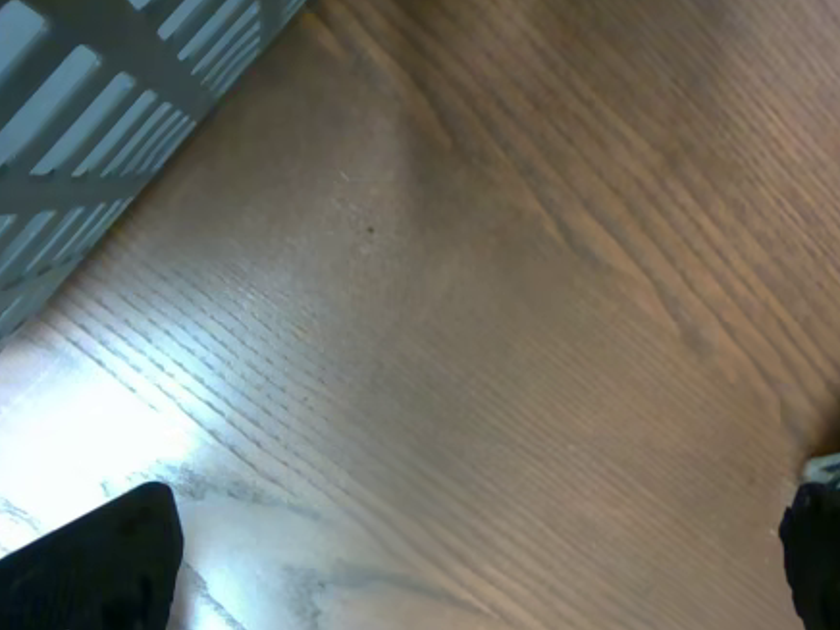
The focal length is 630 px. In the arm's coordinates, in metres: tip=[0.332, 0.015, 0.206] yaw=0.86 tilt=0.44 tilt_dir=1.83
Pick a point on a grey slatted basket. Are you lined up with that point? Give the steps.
Grey slatted basket: at (51, 60)
Going straight down, the gripper lands at: (360, 327)
Offset right in the image ≈ -0.068 m
Offset up in the image ≈ 0.074 m
Image right, in the arm's axes = (cos(yaw), sin(yaw)) = (cos(0.86), sin(0.86)) = (0.652, 0.758)
Image up, in the arm's axes = (-sin(yaw), cos(yaw)) = (-0.758, 0.652)
Move = offset right * image right + offset up * image up = -0.068 * (0.652, 0.758) + 0.074 * (-0.758, 0.652) = (-0.100, -0.003) m
New position = tip + move = (0.332, 0.015) + (-0.100, -0.003) = (0.232, 0.012) m
Length of the move = sqrt((-0.100)^2 + (-0.003)^2) = 0.100 m
Lined up (within 0.02 m)? 0.100 >= 0.02, so no
